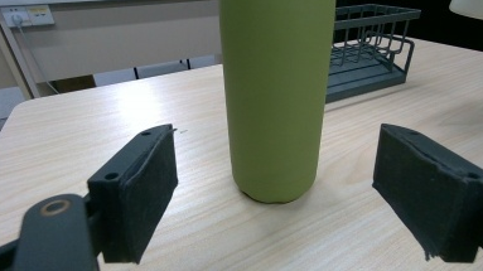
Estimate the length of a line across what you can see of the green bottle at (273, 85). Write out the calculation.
Physical size ~ 6.7 cm
Opposite edges: (225, 85), (325, 85)
Size in pixels = 325 - 225 = 100 px
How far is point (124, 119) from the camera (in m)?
0.348
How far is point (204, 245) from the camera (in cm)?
18.6
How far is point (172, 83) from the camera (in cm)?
45.4
